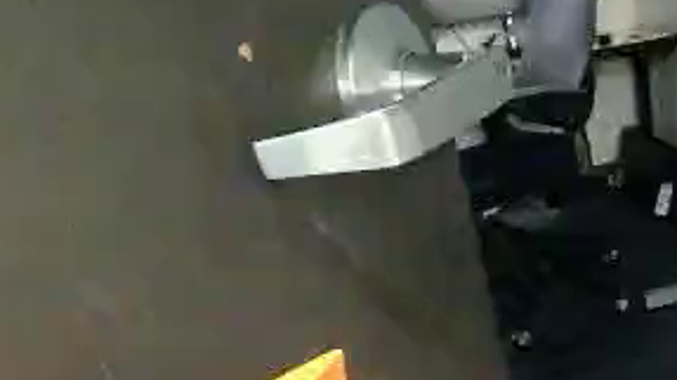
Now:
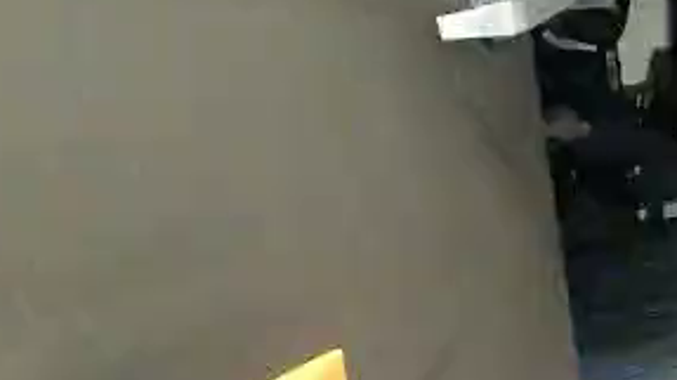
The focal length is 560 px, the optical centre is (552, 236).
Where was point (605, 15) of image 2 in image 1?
[570, 97]
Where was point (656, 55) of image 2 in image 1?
[626, 134]
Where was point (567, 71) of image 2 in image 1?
[531, 156]
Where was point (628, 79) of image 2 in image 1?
[598, 159]
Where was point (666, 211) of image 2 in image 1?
[648, 300]
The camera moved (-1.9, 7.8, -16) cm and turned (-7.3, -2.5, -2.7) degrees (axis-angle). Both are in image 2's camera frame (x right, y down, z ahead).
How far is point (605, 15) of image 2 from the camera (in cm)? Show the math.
Same point in image 1: (570, 97)
Lens distortion: small
With the camera's turn undone = (570, 97) rotated by (7.3, 2.5, 2.7) degrees = (604, 20)
Parallax in y = 20 - 15 = 5 px, too small to triangulate
Depth ≈ 172.2 cm
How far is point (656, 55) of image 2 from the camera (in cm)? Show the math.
Same point in image 1: (626, 134)
Lens distortion: small
With the camera's turn undone = (626, 134) rotated by (7.3, 2.5, 2.7) degrees = (660, 62)
Parallax in y = 62 - 55 = 7 px, too small to triangulate
Depth ≈ 294.9 cm
